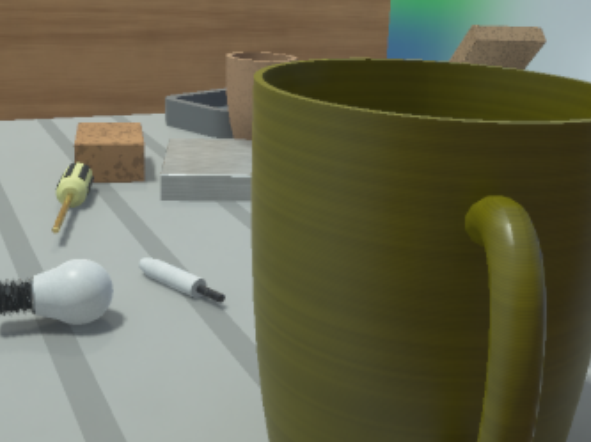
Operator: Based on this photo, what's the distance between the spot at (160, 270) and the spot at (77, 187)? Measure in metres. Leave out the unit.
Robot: 0.110
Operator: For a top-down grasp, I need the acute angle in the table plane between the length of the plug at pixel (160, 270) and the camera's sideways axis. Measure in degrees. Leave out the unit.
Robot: 43
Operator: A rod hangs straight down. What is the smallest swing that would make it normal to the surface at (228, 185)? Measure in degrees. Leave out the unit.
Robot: 88
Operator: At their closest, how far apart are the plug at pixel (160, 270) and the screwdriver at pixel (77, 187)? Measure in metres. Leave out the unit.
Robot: 0.050
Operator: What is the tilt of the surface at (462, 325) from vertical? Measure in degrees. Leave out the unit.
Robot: 2
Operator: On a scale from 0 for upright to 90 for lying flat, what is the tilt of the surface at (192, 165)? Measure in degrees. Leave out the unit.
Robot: 89
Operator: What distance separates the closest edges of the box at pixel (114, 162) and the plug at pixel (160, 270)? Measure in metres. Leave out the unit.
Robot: 0.136
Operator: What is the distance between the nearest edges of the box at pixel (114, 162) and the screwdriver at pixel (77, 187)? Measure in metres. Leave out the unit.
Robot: 0.008
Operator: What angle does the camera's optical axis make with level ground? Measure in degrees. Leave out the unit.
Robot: 19
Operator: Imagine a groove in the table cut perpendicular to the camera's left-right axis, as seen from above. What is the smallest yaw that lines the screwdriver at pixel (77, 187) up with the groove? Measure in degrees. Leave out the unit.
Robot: 9
